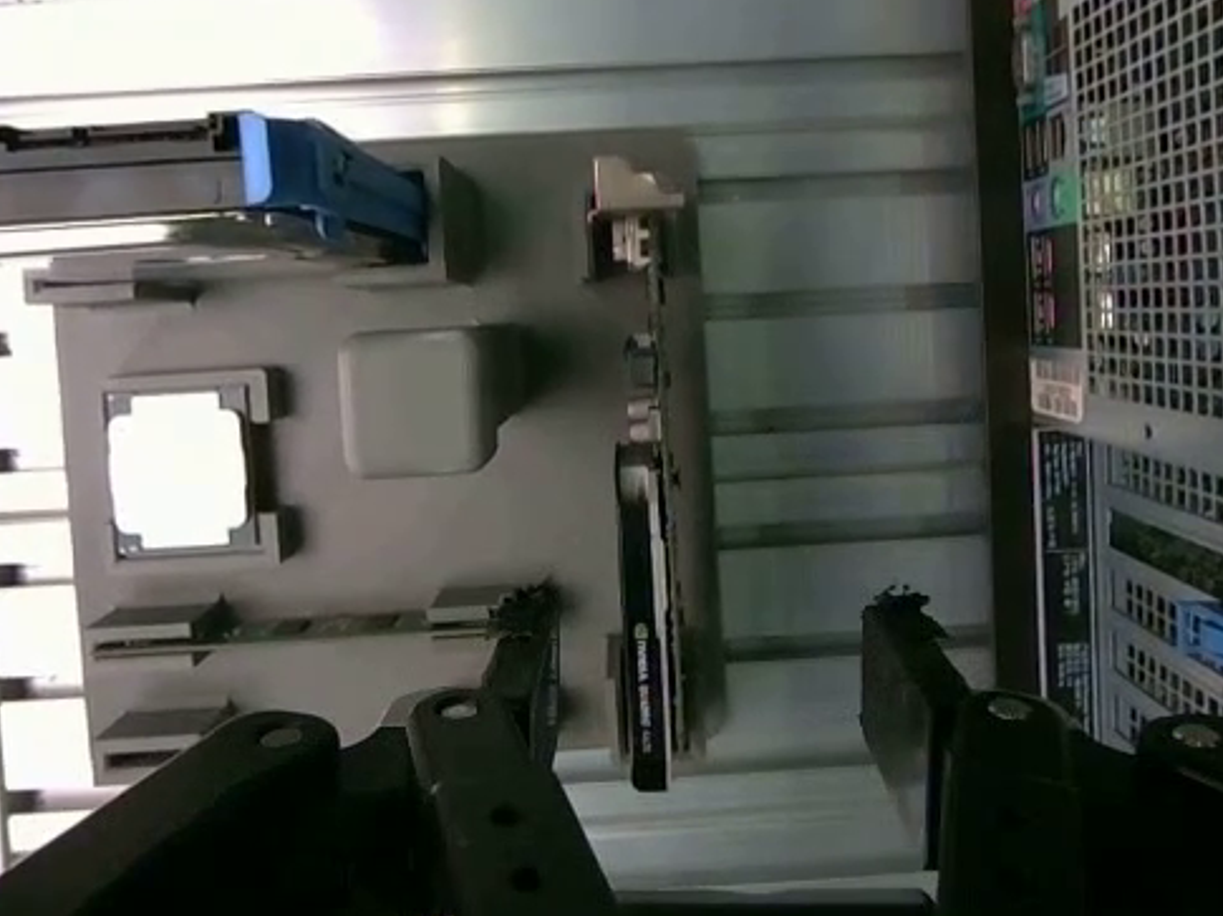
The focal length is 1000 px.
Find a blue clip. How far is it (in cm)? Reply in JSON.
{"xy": [301, 170], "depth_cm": 18.4}
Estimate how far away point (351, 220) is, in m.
0.227
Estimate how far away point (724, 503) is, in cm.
34.3
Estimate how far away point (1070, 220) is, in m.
0.291
